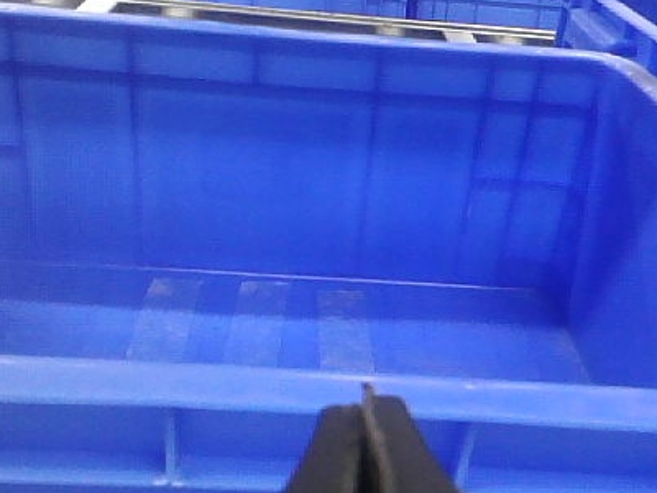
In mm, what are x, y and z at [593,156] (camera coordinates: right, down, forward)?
(155, -52, 469)

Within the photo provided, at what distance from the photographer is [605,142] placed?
1.495 ft

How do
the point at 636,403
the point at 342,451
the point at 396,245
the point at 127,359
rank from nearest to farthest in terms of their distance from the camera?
1. the point at 342,451
2. the point at 636,403
3. the point at 127,359
4. the point at 396,245

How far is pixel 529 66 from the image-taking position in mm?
458

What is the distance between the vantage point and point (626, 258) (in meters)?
0.420

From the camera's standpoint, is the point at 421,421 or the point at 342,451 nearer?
the point at 342,451

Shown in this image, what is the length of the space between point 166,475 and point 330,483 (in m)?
0.111

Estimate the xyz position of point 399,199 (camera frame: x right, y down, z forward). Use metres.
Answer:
(0.044, -0.029, 0.496)

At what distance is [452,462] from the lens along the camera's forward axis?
0.625 ft

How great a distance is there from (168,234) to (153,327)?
6.6 centimetres

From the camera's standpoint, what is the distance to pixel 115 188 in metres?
0.490

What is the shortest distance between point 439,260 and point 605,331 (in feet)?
0.386

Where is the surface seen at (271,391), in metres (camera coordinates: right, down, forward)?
(-0.012, 0.032, 0.179)

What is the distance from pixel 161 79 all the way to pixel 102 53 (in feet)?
0.111

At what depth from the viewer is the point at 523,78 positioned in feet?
1.514

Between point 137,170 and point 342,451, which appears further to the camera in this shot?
point 137,170

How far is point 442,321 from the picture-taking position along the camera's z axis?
49.6 cm

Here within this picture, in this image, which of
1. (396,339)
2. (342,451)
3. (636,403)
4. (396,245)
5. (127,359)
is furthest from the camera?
(396,245)

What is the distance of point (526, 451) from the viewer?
192mm

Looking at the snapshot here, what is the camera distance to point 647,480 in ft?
0.647

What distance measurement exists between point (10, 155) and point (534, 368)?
1.076 feet

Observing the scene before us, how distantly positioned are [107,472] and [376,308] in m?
0.324
